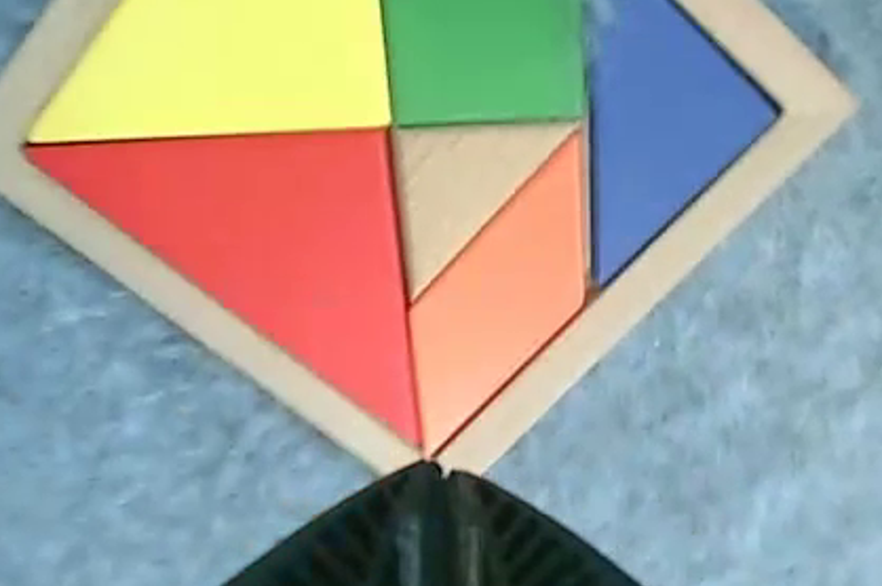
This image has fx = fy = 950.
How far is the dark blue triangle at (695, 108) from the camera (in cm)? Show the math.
Actual span ~ 3.4 cm
Opposite edges: (591, 108), (777, 108)
Span in the image = 777 - 591 = 186 px
Depth = focal length * actual span / span in the image = 950 * 3.4 / 186 = 17.4 cm
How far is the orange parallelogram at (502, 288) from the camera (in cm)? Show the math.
Actual span ~ 2.5 cm
Opposite edges: (463, 252), (552, 335)
Span in the image = sqrt((552 - 463)**2 + (335 - 252)**2) = 122 px
Depth = focal length * actual span / span in the image = 950 * 2.5 / 122 = 19.5 cm
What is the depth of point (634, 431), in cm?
20.9
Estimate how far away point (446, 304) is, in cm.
18.9
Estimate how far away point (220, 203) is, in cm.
18.0
